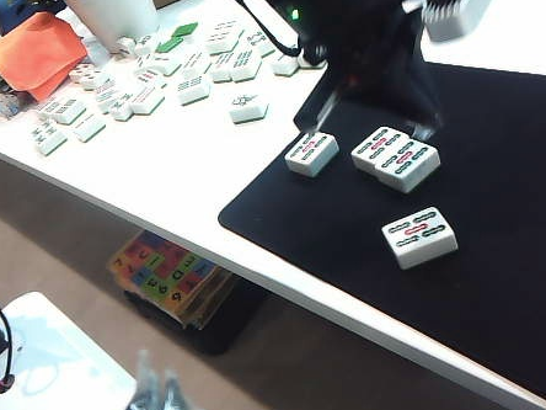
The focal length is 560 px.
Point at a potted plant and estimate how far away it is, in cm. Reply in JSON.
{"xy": [118, 10], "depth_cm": 96.3}
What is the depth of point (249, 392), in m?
1.261
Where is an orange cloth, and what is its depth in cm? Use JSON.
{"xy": [39, 51], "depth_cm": 100.5}
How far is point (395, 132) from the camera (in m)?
0.517
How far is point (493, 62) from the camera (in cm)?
56.8
